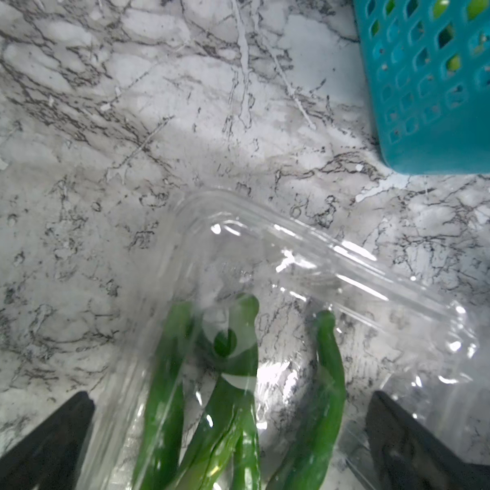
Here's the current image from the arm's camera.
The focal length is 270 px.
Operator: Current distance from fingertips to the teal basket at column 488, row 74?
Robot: about 0.143 metres
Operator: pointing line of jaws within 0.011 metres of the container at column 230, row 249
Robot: nope
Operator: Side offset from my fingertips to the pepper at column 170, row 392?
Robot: left by 0.024 metres
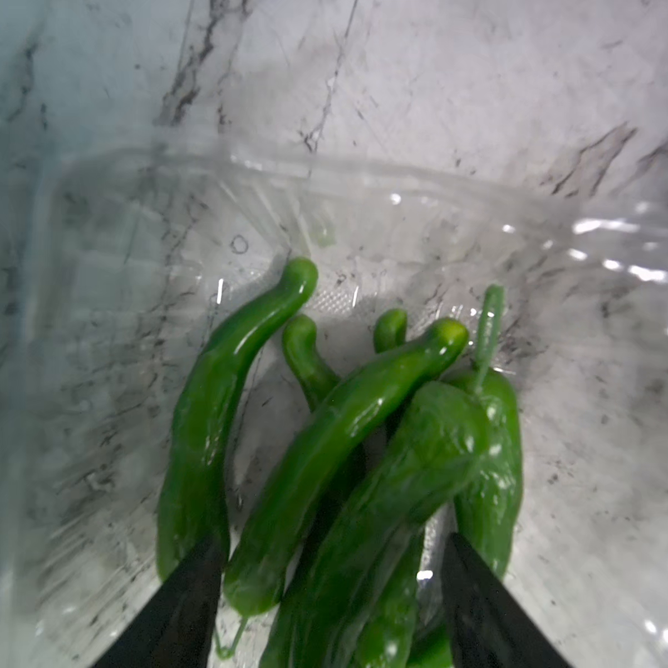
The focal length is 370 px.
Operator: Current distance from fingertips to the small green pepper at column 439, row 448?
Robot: about 0.040 metres
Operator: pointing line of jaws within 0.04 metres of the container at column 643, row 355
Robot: nope
